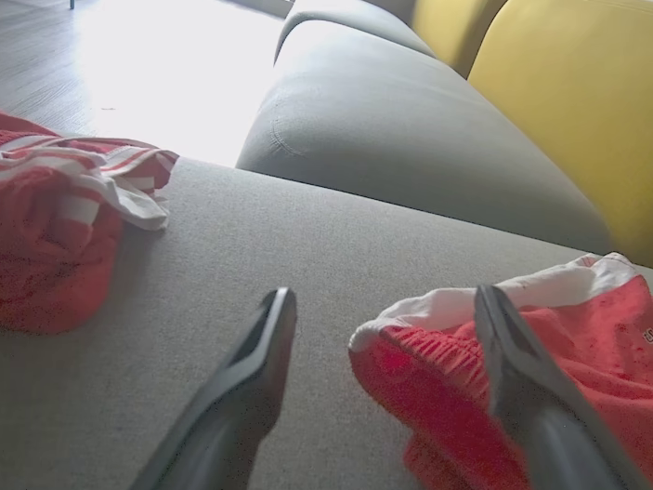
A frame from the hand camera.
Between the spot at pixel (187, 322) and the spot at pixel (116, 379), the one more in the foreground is the spot at pixel (116, 379).
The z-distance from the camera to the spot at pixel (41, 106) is 119.3 cm.
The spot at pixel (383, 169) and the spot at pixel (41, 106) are 102.2 cm apart.
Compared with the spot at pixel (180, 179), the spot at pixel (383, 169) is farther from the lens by 23.4 cm.
